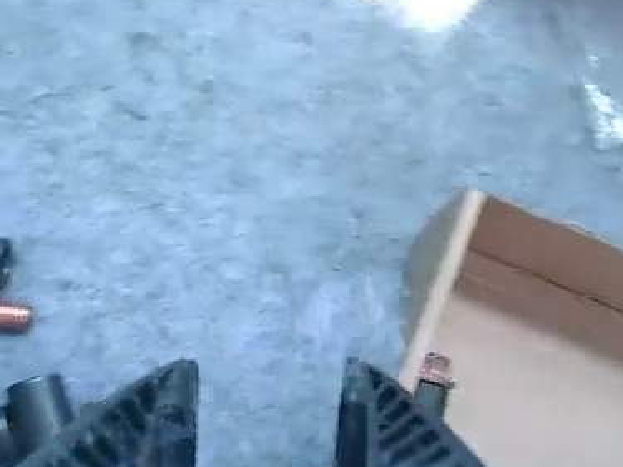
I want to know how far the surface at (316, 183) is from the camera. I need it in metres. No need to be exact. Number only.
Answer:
0.27
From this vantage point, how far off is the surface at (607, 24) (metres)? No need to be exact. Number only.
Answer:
0.31
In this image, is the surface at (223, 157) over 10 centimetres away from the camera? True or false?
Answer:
true
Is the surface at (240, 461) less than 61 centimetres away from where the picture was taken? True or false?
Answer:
true
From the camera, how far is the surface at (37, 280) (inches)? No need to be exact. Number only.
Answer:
10
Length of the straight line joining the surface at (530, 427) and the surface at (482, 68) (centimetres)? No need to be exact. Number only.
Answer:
13
